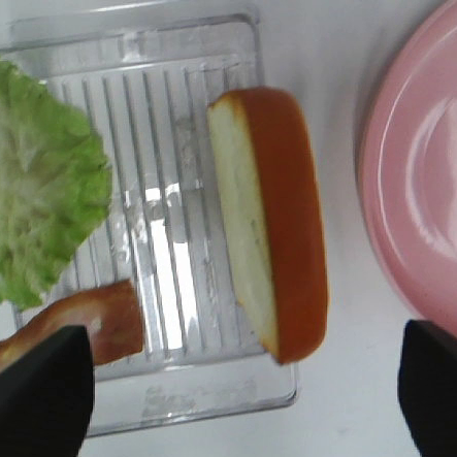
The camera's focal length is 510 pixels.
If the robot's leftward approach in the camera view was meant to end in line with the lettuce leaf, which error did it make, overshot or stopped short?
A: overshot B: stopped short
B
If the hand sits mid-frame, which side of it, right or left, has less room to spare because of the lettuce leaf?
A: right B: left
B
